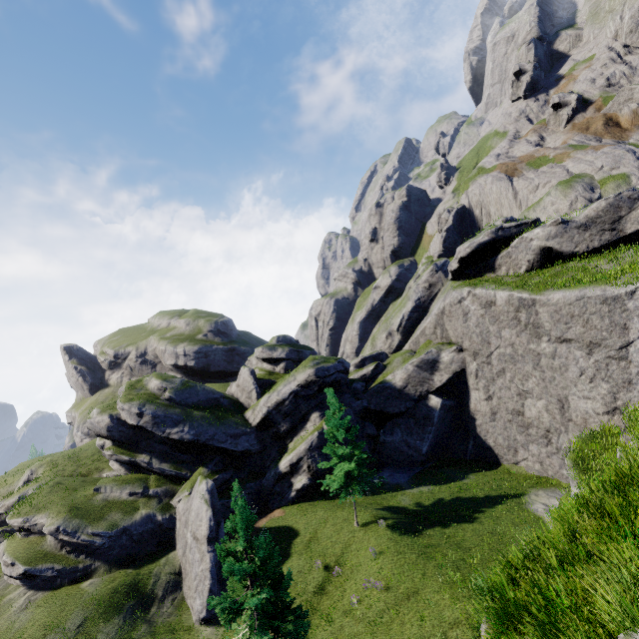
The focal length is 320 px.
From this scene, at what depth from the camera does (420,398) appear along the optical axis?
3497 cm

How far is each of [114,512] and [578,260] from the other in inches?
1897

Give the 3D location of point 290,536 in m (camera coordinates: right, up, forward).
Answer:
(-2.45, -18.05, 26.56)

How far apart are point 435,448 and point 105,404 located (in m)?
37.4

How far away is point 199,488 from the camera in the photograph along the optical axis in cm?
2688

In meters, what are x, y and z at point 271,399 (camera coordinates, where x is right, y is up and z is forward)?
(-4.97, -8.25, 32.81)

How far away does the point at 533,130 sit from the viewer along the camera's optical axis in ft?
208

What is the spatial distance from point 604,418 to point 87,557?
4127cm

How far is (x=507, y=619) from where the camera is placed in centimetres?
698

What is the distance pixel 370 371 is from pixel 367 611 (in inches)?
929

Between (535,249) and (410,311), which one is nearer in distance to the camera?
(535,249)

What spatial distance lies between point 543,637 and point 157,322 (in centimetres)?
7657

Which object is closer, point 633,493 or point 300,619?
point 633,493

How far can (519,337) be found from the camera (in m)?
27.5

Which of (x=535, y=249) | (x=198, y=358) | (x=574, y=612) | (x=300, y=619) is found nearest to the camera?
(x=574, y=612)

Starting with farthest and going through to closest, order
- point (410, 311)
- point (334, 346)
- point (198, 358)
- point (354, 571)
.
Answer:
1. point (334, 346)
2. point (198, 358)
3. point (410, 311)
4. point (354, 571)

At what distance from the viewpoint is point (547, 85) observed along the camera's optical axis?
241ft

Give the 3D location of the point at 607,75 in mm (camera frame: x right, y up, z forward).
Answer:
(54347, 46059, 60281)

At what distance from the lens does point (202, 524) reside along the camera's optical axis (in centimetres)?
2453

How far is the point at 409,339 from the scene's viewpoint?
144ft

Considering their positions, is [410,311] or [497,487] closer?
[497,487]

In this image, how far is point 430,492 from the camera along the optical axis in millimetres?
28484

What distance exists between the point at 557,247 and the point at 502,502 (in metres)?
22.7
